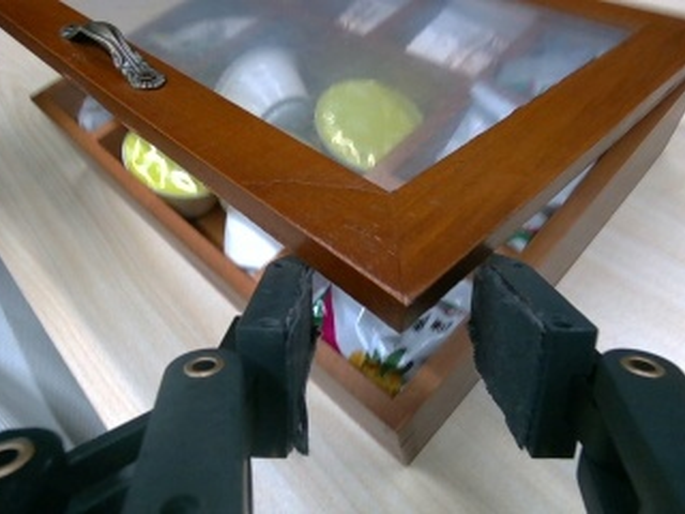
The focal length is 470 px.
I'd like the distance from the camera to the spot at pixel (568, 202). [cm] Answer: ~15.0 cm
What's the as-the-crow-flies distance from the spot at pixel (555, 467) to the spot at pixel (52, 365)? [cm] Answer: ~28.4 cm
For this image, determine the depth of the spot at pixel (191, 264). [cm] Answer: ~21.8 cm
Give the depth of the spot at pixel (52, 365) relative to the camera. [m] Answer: ~0.289 m
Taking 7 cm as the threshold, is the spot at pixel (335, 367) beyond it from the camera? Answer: yes
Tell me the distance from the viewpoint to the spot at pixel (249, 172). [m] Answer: ~0.111 m
